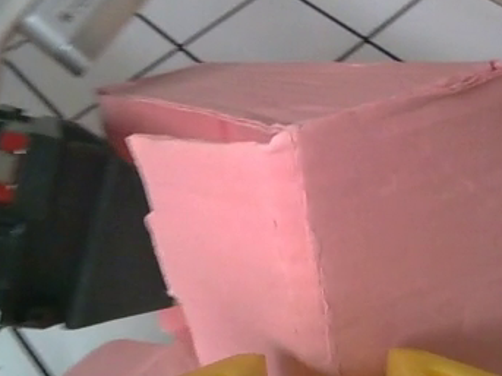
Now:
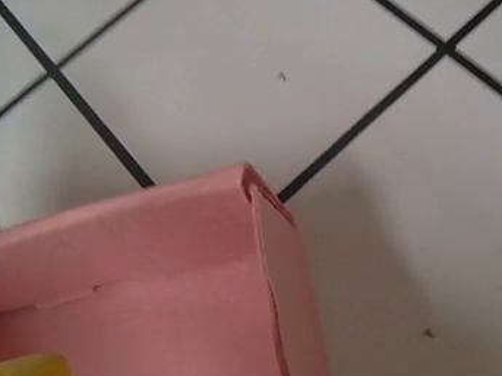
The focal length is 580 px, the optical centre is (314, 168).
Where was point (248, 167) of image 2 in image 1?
moved
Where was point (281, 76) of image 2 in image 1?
hidden
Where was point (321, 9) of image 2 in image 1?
hidden
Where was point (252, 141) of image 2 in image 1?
hidden
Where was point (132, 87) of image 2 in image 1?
out of view
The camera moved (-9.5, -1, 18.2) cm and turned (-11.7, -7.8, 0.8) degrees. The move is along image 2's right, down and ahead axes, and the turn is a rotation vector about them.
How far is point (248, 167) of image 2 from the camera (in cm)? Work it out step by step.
In image 1: it moved, so can't triangulate
Depth ≈ 13.3 cm
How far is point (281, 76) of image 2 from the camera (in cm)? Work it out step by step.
In image 1: hidden, so can't triangulate
Depth ≈ 19.4 cm
